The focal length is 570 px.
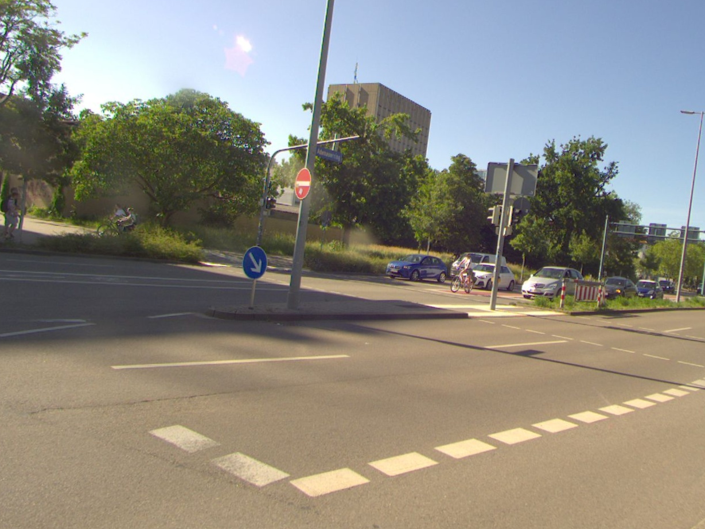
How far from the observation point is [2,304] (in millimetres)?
9432

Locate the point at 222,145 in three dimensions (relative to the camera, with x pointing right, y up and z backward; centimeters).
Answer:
(-754, 680, -3474)

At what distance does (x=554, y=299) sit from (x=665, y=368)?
15463 mm

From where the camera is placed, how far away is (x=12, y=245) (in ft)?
68.7

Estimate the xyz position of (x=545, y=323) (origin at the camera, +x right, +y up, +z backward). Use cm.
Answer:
(531, -158, -1509)

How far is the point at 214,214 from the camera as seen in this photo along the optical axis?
39.3m

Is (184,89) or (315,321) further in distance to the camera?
(184,89)

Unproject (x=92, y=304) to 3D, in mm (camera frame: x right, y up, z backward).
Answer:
(-4442, -652, -10512)

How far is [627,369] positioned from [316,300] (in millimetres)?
8404

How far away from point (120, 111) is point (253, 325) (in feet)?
77.6

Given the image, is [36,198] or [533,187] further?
[36,198]

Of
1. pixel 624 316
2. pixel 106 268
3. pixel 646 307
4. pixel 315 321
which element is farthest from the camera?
pixel 646 307

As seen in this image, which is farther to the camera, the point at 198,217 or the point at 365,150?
the point at 198,217

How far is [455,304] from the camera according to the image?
18.7 metres

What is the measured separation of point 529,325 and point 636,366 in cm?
505

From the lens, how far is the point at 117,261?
21788mm

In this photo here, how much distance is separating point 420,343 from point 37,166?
16.5 m

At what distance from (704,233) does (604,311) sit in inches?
1738

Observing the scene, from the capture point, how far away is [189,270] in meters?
21.3

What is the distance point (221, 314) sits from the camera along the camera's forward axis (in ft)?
33.3

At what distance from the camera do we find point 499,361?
871 cm

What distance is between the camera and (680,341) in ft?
46.6

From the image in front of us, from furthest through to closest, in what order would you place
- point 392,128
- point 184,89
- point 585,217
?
point 585,217
point 392,128
point 184,89
